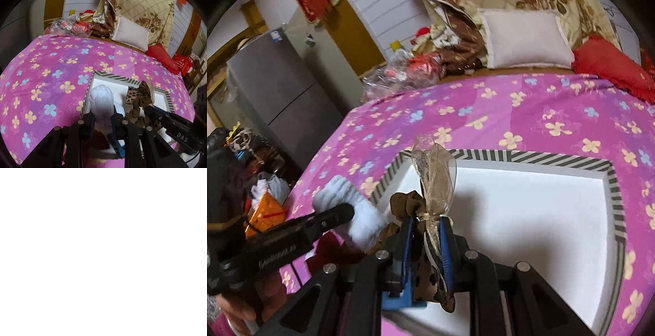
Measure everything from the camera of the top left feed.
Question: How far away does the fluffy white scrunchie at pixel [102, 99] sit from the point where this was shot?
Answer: 0.097 m

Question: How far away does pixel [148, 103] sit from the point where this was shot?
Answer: 0.144 m

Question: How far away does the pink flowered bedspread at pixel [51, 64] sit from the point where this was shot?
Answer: 0.265 m

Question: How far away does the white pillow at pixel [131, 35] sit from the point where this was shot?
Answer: 0.639 m

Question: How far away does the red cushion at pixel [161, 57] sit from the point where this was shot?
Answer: 0.567 m

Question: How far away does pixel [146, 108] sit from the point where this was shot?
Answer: 0.136 m

